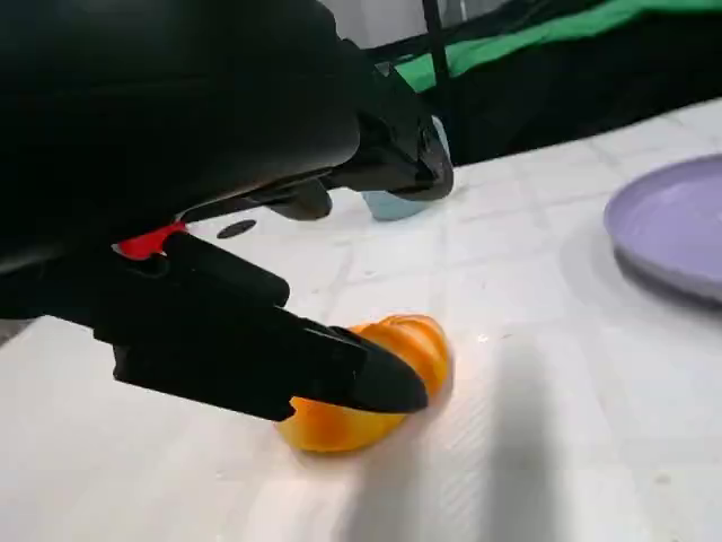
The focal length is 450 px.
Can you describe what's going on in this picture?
A black robotic gripper reaches in from the left over a white, tiled-looking surface, with its fingers by an orange, bread-like object. A purple dish sits off to one side, and a pale blue object is partly hidden behind the gripper. The background is dark, with a strip of green material across it.
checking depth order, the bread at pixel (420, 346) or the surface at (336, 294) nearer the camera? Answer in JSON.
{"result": "bread at pixel (420, 346)"}
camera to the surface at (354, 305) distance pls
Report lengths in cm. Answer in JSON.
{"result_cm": 36}
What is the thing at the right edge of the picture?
It is a purple, round plate, partly cut off by the edge of the picture.
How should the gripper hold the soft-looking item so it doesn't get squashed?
Gently, with a light grip.
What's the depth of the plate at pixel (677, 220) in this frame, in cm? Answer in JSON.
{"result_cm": 32}
